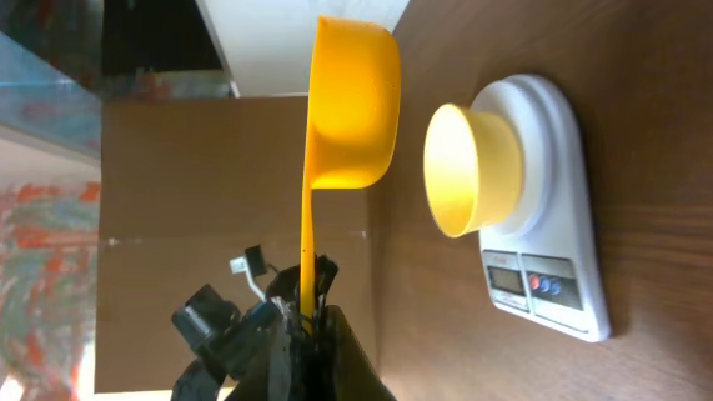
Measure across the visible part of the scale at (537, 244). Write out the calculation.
Actual size ≈ 21.7 cm
Edge pixels: (490, 84), (527, 317)
Size in the image = √((527 − 490)² + (317 − 84)²) = 236 px
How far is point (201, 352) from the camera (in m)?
0.548
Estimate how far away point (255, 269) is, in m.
0.575
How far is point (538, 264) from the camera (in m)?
0.342
